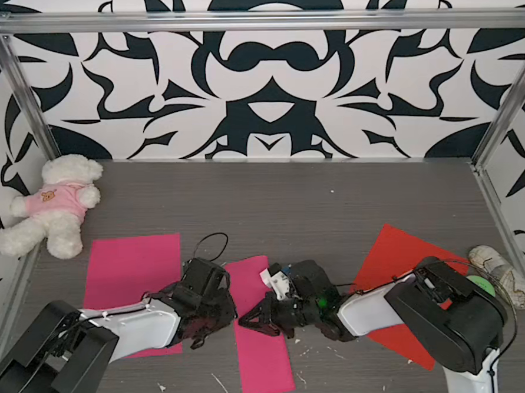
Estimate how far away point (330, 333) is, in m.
0.765
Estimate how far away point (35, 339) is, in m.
0.482
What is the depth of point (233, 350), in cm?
90.0
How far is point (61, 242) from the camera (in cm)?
94.3
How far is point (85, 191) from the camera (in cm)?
104.0
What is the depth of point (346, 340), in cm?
76.6
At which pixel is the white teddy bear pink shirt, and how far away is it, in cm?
(55, 215), 101.5 cm
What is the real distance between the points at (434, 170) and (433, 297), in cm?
71.6
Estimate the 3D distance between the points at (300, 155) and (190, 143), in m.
0.310
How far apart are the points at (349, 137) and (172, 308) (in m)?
0.759
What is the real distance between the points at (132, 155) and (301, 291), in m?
0.687
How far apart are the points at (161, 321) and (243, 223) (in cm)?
47.8
